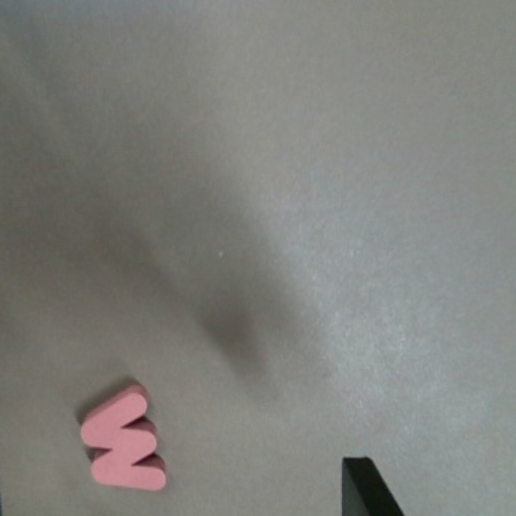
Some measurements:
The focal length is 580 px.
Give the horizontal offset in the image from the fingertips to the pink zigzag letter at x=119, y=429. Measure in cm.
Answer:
Close to 1.9 cm to the left.
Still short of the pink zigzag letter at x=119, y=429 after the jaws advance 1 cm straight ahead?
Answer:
Yes
